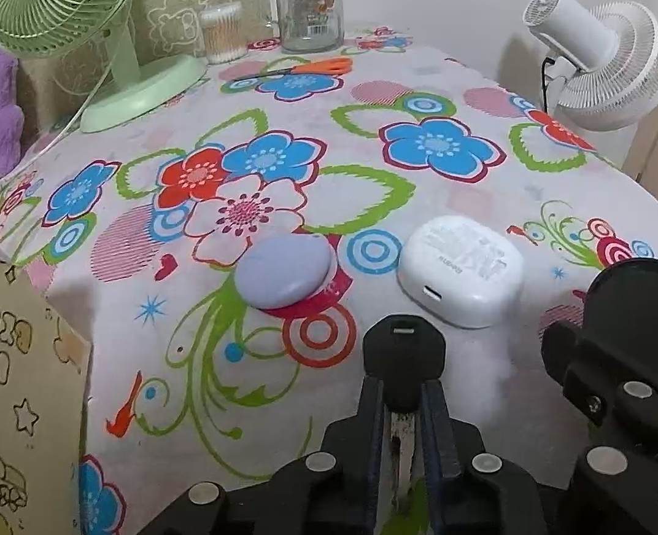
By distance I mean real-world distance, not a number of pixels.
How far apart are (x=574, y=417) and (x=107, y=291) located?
0.23m

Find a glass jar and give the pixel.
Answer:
(310,1)

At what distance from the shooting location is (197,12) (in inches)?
16.90

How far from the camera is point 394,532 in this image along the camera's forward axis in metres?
0.10

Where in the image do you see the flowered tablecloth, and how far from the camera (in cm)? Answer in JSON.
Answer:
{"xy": [331, 158], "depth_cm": 23.3}

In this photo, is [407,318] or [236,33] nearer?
[407,318]

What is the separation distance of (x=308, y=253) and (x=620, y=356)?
12.7cm

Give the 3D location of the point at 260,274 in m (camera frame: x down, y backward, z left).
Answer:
(0.003, -0.163, 0.030)

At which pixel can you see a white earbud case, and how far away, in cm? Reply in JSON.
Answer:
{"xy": [460, 271], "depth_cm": 13.7}

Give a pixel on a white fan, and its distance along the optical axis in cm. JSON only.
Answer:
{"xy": [607, 59], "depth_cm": 43.3}

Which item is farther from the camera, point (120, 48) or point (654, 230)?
point (120, 48)

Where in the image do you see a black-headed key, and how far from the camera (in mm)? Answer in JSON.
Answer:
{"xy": [405, 354], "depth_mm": 124}

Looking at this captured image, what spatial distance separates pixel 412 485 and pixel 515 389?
53 mm

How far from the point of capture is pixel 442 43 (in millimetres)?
577

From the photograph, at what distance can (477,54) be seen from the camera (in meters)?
0.61

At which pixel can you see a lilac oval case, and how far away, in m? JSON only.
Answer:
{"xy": [285, 271], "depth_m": 0.162}

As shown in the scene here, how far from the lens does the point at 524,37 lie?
591 mm

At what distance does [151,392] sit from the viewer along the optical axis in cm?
14.1

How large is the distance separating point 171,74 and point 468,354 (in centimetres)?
42.4

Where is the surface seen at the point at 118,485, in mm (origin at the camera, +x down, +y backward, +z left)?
(82, -115, 88)

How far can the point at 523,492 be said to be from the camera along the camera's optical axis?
5.6 cm

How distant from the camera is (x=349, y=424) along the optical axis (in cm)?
9.2

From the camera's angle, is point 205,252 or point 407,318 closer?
point 407,318
